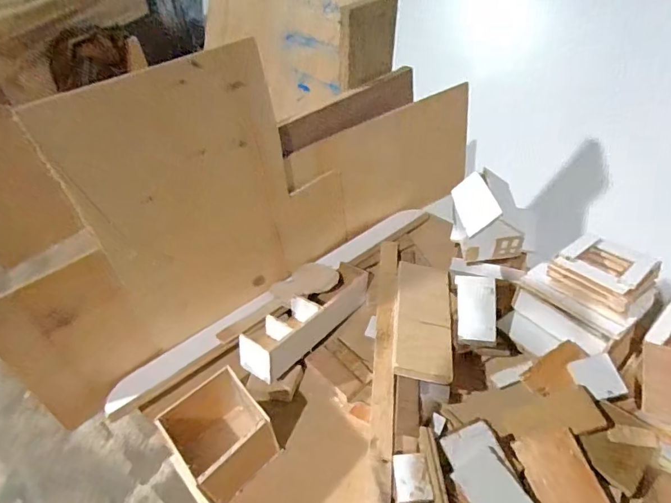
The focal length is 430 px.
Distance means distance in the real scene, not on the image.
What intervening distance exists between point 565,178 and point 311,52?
2.701 ft

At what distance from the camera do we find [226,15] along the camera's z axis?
1.40 m

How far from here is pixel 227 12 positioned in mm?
1394

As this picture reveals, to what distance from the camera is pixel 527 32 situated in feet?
3.25

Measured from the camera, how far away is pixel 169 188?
19.20 inches

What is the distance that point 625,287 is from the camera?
0.51 m

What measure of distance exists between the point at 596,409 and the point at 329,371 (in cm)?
30.2

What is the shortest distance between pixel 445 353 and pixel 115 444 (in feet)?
4.25

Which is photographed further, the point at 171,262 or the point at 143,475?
the point at 143,475

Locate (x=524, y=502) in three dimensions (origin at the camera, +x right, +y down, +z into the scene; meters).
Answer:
(0.185, 0.246, 0.427)

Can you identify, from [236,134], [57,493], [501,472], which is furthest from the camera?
[57,493]

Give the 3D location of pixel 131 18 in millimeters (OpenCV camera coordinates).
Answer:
(-697, -796, 1481)

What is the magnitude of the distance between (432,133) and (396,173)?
89 mm

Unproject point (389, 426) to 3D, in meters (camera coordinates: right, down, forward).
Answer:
(0.061, 0.198, 0.491)

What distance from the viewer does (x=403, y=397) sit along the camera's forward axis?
0.52 m

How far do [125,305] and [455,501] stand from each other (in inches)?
16.76

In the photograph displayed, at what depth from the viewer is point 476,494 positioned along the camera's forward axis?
0.44 m

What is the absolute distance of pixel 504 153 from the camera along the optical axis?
1076mm

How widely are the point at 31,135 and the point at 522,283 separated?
573 millimetres

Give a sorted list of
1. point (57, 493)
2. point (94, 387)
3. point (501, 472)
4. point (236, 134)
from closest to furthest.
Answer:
point (501, 472)
point (236, 134)
point (94, 387)
point (57, 493)

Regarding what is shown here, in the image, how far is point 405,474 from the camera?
0.45 meters

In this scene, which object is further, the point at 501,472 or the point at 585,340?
the point at 585,340

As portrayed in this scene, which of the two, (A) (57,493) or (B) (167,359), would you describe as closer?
(B) (167,359)
